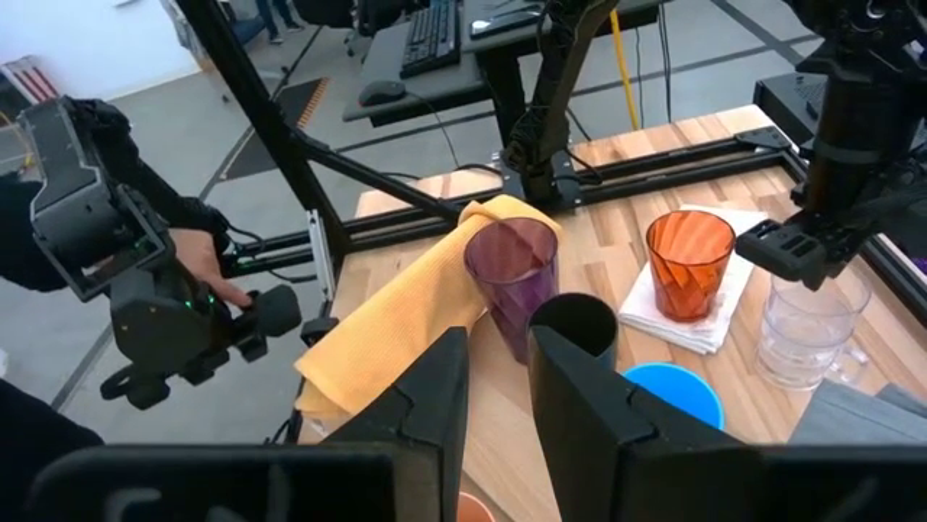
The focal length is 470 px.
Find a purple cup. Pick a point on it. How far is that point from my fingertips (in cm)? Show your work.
Where the fingertips would meet: at (504, 344), depth ≈ 10.9 cm
Purple cup: at (510, 254), depth ≈ 52.2 cm
Ahead = object depth - fingertip depth = 52.2 - 10.9 = 41.3 cm
Right of the fingertips ≈ 4.7 cm
Down from the fingertips ≈ -3.0 cm
Straight-line distance = √(ahead² + right² + down²) = √(41.3² + 4.7² + (-3.0)²) = 41.7 cm
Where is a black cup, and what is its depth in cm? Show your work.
Location: (574, 313)
Opposite edges: (544, 304), (616, 340)
Size in the image = √((616 - 544)² + (340 - 304)²) = 80 px
Physical size ≈ 7.0 cm
Depth = focal length · physical size / size in the image = 470 · 7.0 / 80 = 41.1 cm
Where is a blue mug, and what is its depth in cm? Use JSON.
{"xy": [677, 384], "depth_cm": 39.9}
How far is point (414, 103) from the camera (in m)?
1.12
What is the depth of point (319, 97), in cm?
382.8
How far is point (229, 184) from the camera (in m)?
3.25
